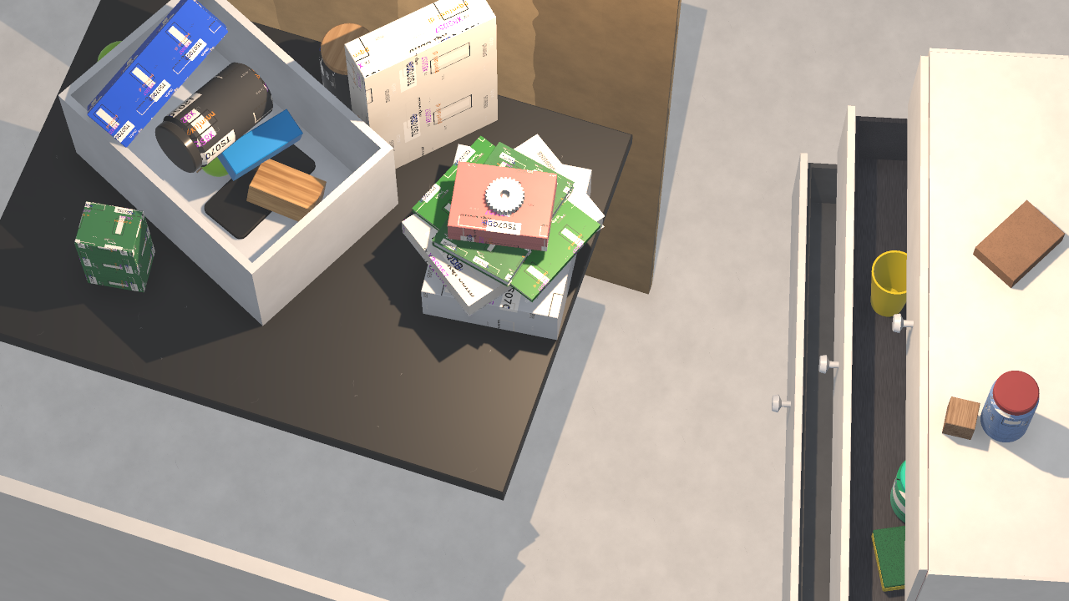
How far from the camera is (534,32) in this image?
413.4 cm

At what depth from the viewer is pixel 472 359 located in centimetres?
380.9

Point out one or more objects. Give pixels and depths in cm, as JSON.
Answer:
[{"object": "jar", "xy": [214, 117], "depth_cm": 376.3}]

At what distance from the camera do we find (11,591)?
149.20 inches

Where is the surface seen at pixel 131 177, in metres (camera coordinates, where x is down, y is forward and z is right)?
(-0.167, 3.795, -0.546)

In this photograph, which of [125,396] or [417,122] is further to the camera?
[125,396]

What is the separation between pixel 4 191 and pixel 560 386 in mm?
1040

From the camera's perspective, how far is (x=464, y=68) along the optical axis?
3.77m

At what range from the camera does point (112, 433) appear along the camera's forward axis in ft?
15.50

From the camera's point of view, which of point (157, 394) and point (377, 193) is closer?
point (377, 193)

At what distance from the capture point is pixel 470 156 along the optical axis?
380.2cm

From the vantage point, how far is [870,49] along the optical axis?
5.03 metres

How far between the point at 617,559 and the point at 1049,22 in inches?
50.86

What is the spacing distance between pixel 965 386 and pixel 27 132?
6.209ft

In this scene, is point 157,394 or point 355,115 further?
point 157,394

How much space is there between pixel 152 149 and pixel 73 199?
0.426ft

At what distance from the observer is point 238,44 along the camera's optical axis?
390.2cm

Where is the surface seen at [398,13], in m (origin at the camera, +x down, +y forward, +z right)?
(-0.432, 4.218, -0.204)
